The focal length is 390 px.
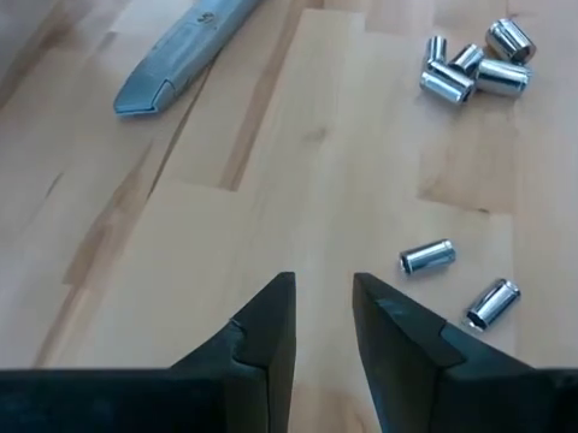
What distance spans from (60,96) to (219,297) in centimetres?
17.3

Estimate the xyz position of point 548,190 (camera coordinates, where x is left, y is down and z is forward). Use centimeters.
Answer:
(-12.5, -1.2, 18.6)

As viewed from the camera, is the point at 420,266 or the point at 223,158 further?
the point at 223,158

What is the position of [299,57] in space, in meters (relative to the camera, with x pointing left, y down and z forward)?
(-0.006, -0.100, 0.245)

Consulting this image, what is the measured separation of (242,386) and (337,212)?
15.1cm

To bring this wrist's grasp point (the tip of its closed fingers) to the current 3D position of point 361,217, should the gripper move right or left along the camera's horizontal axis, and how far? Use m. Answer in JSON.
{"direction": "right", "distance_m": 0.024}

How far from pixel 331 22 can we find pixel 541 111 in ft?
0.459

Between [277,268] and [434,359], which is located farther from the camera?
[277,268]

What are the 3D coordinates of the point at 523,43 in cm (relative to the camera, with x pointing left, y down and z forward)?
(-13.1, -9.6, 21.6)

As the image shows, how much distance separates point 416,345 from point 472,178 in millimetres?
150

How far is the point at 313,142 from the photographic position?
21.0 centimetres

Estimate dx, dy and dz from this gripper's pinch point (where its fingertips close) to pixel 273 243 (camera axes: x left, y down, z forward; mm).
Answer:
(17, -7, 72)

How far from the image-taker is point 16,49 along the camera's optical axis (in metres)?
0.269

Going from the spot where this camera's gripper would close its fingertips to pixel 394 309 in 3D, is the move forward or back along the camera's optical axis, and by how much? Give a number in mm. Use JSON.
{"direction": "back", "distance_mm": 29}

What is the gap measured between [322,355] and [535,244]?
10.7cm

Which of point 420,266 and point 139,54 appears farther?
point 139,54

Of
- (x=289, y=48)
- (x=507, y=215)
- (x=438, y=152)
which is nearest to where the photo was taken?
(x=507, y=215)

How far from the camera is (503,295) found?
0.157 metres

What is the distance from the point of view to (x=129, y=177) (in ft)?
0.678

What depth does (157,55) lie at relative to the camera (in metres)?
0.230

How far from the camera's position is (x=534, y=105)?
213 mm

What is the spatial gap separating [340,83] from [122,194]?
0.451ft

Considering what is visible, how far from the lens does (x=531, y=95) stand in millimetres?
216

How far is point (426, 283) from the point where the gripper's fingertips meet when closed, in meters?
0.076

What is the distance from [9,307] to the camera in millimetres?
175

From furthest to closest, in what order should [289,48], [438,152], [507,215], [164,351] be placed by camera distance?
[289,48] > [438,152] > [507,215] > [164,351]

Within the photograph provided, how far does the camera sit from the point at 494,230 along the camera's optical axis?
0.177 m
